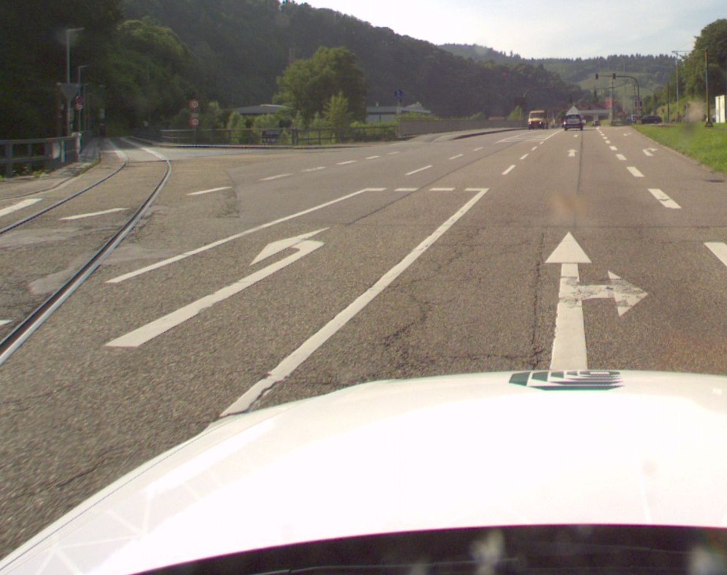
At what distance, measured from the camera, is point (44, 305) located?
628 cm

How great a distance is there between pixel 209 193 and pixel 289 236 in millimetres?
5769

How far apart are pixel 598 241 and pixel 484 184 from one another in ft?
21.9

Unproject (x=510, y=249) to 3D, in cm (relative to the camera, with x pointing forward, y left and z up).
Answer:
(746, -161, 36)

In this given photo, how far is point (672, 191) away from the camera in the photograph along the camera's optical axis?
1155 cm

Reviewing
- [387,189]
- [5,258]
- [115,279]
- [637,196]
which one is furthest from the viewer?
[387,189]

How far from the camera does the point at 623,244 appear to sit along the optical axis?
7.30m

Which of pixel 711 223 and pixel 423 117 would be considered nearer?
pixel 711 223

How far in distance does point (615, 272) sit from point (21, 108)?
95.9 metres

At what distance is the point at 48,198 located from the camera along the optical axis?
14206 millimetres

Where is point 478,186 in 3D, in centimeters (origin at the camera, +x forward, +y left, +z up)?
(1378, -234, 193)

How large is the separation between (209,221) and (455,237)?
3595 millimetres

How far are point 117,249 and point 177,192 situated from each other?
20.3 feet

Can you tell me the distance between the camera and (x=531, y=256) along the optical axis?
276 inches

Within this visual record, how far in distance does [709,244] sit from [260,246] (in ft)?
16.4

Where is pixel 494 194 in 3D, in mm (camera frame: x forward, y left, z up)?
(12176, -2365, 1553)

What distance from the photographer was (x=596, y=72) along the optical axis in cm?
7142

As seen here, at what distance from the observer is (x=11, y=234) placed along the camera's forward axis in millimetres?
9747

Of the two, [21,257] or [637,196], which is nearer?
[21,257]

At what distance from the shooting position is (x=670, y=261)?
21.1 ft

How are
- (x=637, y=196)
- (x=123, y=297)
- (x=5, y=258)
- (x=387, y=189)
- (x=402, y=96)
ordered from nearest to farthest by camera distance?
(x=123, y=297), (x=5, y=258), (x=637, y=196), (x=387, y=189), (x=402, y=96)

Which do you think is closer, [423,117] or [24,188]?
[24,188]

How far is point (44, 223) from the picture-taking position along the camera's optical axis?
1069 cm
